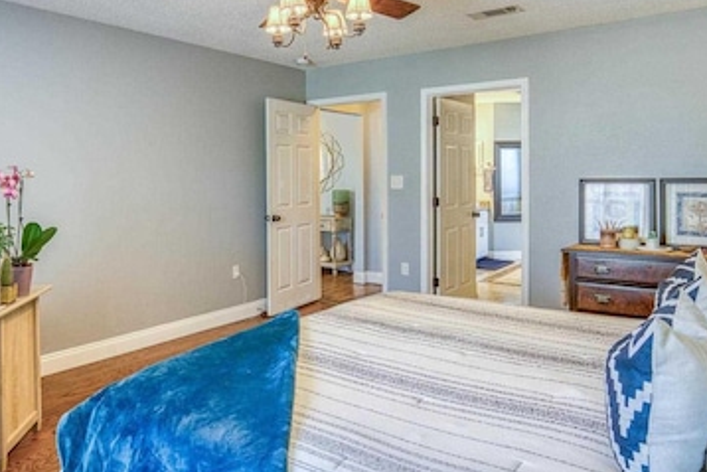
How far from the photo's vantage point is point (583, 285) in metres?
4.09

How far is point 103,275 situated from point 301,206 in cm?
210

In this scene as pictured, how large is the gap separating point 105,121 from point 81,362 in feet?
5.64

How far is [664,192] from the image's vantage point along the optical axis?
13.7 ft

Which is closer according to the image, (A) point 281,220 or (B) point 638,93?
(B) point 638,93

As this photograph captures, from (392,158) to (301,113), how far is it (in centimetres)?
100

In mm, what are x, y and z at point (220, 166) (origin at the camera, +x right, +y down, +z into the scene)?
(-1205, -625, 4805)

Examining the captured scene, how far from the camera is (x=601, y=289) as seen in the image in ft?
13.2

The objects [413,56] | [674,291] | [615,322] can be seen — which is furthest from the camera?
[413,56]

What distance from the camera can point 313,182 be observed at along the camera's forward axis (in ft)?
18.4

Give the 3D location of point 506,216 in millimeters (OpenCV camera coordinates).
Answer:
(2220, -344, 8589)

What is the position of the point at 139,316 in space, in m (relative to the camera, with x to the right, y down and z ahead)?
(-1.67, 0.61, 4.23)

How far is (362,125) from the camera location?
705cm

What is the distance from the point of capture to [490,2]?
3.55 metres

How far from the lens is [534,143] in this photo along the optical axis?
15.1 feet

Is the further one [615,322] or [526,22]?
[526,22]

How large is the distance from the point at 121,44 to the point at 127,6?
600 mm

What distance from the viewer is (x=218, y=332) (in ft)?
15.6

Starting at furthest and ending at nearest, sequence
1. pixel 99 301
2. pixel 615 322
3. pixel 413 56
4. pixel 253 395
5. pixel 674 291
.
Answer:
1. pixel 413 56
2. pixel 99 301
3. pixel 615 322
4. pixel 674 291
5. pixel 253 395

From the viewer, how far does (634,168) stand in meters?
4.27

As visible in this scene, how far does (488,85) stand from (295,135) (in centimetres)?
183

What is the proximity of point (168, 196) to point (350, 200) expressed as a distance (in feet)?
10.4

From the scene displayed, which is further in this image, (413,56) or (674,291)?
(413,56)
